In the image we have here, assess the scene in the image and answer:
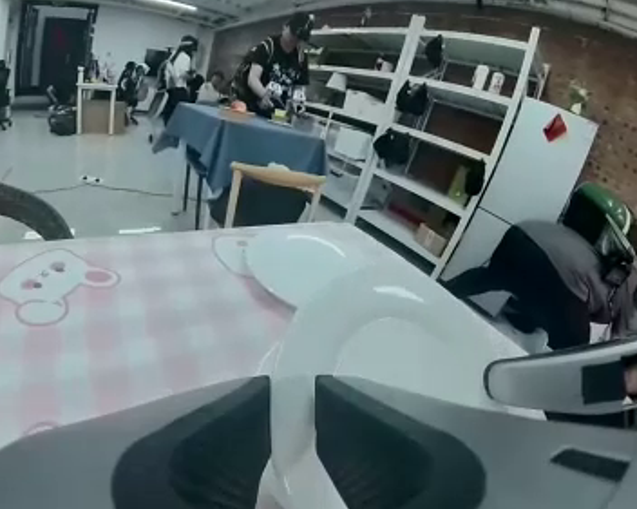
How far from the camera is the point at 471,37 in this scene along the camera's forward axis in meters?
1.654

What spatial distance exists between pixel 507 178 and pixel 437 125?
1.137m

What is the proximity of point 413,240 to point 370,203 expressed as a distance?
0.721 meters

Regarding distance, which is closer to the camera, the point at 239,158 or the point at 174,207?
the point at 239,158

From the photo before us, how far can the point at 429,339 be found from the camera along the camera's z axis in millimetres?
148

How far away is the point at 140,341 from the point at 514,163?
2278 mm

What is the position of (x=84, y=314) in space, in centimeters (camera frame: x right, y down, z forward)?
(-15.6, 4.2, 14.4)

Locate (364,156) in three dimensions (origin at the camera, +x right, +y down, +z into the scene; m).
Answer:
(0.450, -0.928, 2.517)

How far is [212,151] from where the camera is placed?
104.7cm

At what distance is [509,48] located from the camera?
1512mm

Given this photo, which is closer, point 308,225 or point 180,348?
point 180,348

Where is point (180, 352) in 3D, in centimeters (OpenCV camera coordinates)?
(-8.6, 6.3, 15.4)

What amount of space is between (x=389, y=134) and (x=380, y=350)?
245.9cm

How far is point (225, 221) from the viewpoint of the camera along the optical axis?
38.02 inches

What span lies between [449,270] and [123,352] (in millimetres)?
2367

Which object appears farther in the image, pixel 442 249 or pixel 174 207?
pixel 442 249

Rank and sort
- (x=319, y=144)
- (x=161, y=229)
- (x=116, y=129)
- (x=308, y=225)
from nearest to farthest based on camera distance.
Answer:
(x=308, y=225) < (x=319, y=144) < (x=161, y=229) < (x=116, y=129)

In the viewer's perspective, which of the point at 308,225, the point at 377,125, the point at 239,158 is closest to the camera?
the point at 308,225

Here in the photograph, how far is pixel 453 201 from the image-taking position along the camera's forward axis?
7.107 ft

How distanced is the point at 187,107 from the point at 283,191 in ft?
2.891

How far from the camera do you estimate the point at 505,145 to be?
1716 mm

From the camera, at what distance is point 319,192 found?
1096 mm

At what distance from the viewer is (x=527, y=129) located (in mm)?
1589
